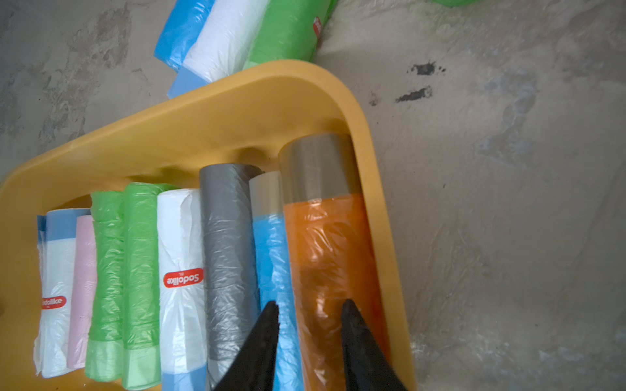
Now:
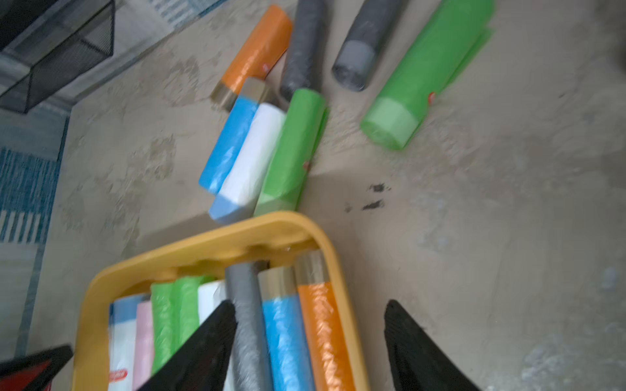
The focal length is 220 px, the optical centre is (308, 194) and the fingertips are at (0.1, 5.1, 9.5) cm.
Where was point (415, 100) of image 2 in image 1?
out of view
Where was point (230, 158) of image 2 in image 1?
[201, 13]
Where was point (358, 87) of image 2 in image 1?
out of view
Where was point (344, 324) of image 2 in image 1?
[378, 252]
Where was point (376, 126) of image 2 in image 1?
out of view
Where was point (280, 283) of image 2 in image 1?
[279, 193]
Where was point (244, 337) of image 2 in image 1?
[223, 266]
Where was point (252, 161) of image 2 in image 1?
[235, 15]
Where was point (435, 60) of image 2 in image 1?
out of view
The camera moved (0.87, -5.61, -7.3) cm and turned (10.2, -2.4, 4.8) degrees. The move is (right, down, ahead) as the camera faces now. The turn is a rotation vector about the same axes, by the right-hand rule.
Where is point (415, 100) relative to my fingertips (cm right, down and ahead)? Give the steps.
Match in image 1: out of view, so can't triangulate
Depth ≈ 20.7 cm
Right of the camera ≈ 10.1 cm
Down from the camera ≈ -8.2 cm
Offset = (right, down, depth) - fingertips = (10.1, -8.2, 20.7) - (0.1, 5.1, 9.5) = (10.0, -13.3, 11.2) cm
Would the fingertips close on that exact spot? no
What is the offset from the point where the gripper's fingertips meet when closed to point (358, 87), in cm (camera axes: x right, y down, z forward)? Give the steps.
Match in image 1: out of view, so can't triangulate
Depth ≈ 26.4 cm
Right of the camera ≈ 6.0 cm
Down from the camera ≈ -12.0 cm
Offset = (right, down, depth) - fingertips = (6.0, -12.0, 26.4) - (0.1, 5.1, 9.5) = (5.9, -17.1, 16.9) cm
Would the fingertips close on that exact spot? no
